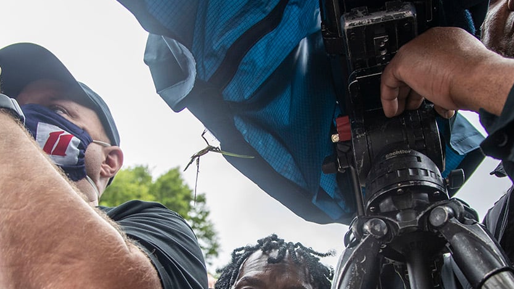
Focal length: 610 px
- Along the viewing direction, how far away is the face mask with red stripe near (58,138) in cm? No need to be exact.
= 80
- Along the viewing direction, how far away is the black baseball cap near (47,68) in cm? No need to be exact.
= 91
